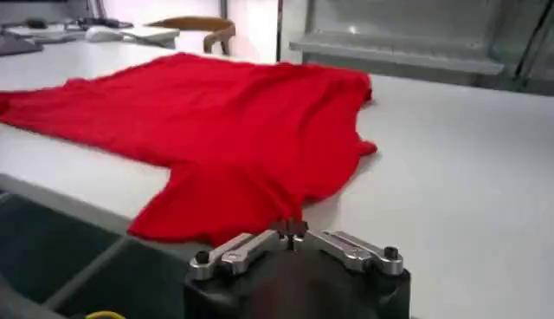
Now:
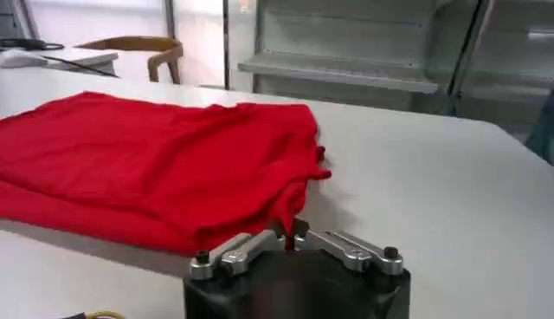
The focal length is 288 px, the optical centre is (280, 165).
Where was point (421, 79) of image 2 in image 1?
[484, 59]
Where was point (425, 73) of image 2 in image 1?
[489, 53]
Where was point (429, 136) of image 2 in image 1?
[492, 111]
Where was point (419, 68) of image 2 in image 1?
[482, 48]
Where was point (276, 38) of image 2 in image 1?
[328, 18]
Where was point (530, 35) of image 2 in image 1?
out of view
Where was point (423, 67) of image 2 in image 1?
[488, 47]
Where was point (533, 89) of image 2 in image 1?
out of view
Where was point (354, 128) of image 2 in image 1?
[412, 101]
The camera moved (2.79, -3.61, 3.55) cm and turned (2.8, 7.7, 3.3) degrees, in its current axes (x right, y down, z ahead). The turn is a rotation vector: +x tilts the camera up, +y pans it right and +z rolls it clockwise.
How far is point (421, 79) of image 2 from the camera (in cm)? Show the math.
Match in image 1: (484, 59)
Lens distortion: small
With the camera's turn undone = (484, 59) rotated by (-2.8, -7.7, -3.3) degrees = (423, 73)
Shift in y = 73 − 79 = -6 px, too small to triangulate
Depth ≈ 130.8 cm
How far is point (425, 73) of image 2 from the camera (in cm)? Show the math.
Match in image 1: (489, 53)
Lens distortion: small
With the camera's turn undone = (489, 53) rotated by (-2.8, -7.7, -3.3) degrees = (426, 67)
Shift in y = 67 − 73 = -6 px, too small to triangulate
Depth ≈ 143.5 cm
